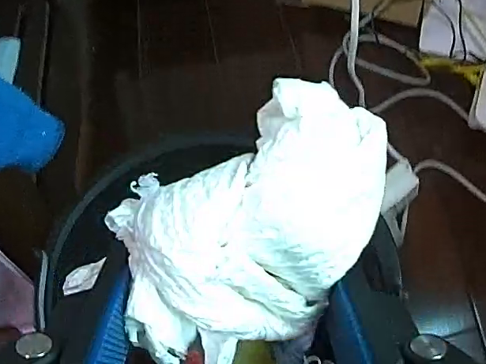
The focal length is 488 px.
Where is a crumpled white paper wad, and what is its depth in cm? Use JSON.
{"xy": [260, 213], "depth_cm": 9.2}
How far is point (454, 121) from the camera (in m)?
0.638
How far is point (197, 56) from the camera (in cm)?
74.7
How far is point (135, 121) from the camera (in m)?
0.684
